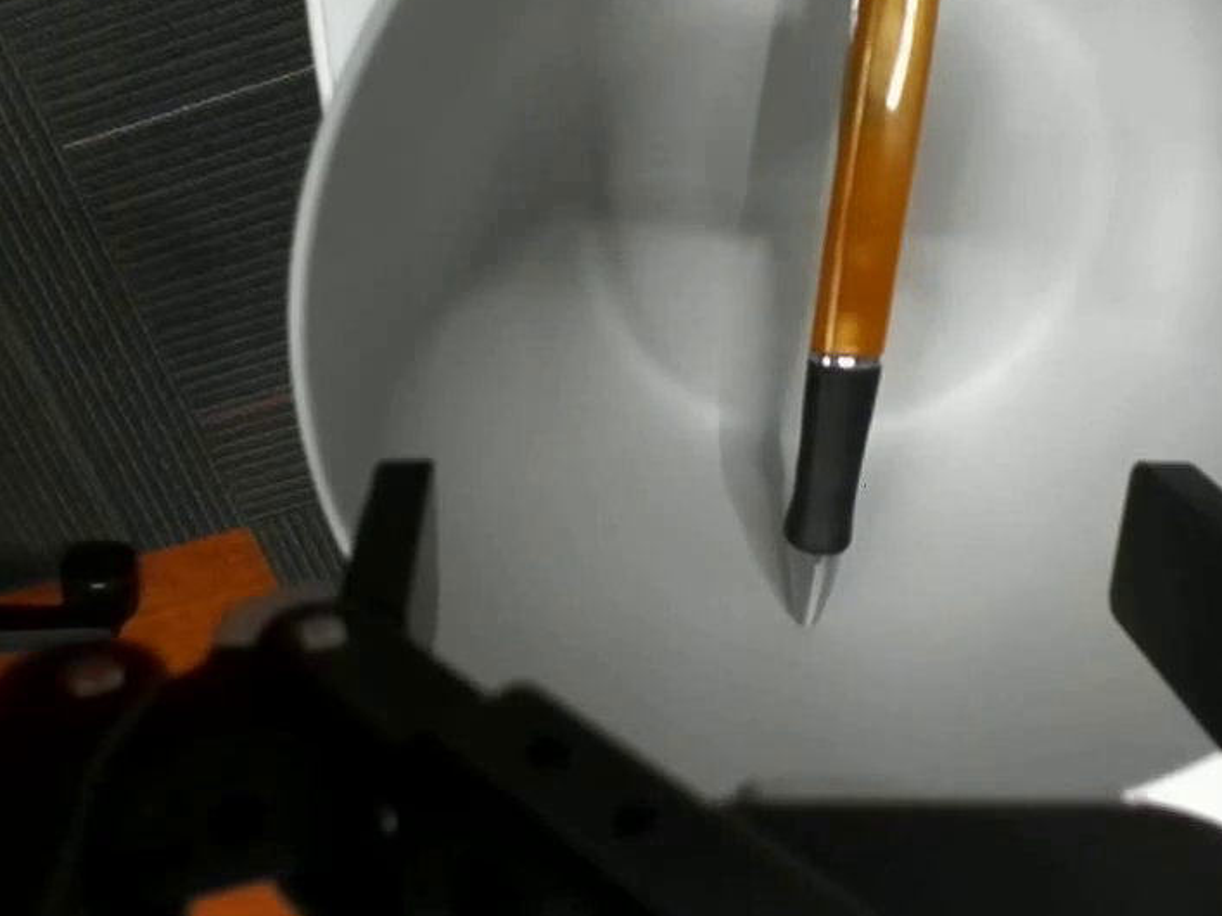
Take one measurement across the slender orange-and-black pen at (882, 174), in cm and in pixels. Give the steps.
Physical span ~ 1.3 cm
Opposite edges: (831, 168), (913, 179)
Span in the image = sqrt((913 - 831)**2 + (179 - 168)**2) = 83 px
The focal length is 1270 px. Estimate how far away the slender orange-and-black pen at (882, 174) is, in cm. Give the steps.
Distance = focal length * physical span / span in the image = 1270 * 1.3 / 83 = 19.9 cm
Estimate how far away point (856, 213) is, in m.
0.20
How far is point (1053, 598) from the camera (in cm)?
22.4
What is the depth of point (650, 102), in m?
0.21
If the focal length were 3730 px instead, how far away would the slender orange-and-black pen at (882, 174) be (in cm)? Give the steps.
Distance = focal length * physical span / span in the image = 3730 * 1.3 / 83 = 58.4 cm
